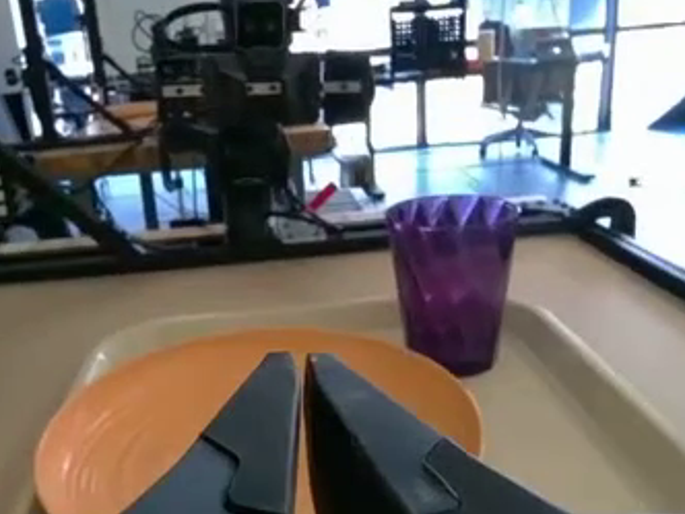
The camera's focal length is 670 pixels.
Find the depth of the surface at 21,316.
approx. 53.9 cm
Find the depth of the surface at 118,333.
approx. 46.5 cm
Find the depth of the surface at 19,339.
approx. 49.9 cm
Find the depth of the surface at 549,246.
approx. 65.6 cm
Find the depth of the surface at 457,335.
approx. 44.5 cm
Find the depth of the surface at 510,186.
approx. 264.5 cm
